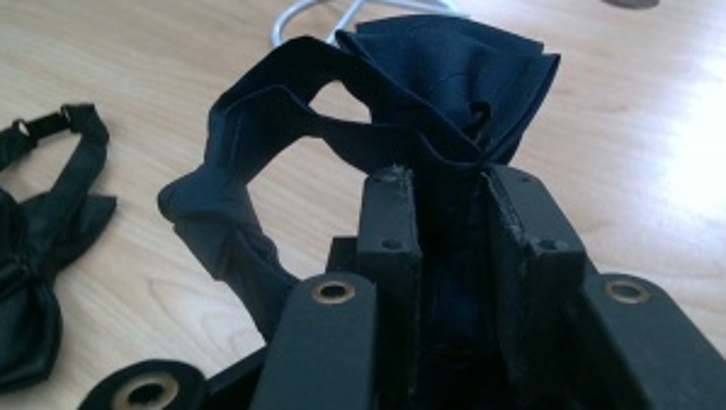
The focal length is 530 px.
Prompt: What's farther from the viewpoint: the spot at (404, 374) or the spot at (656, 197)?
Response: spot at (656, 197)

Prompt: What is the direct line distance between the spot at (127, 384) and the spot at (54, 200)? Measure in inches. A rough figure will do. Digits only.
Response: 8

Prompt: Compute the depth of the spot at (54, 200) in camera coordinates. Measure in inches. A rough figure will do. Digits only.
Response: 9

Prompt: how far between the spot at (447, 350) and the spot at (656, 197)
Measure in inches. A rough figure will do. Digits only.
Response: 8

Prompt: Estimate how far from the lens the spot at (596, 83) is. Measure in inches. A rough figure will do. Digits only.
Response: 12

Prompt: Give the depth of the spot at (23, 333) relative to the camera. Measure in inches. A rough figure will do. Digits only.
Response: 8

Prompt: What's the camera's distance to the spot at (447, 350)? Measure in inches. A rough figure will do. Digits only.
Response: 4

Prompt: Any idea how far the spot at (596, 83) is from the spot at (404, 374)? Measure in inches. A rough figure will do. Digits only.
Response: 11

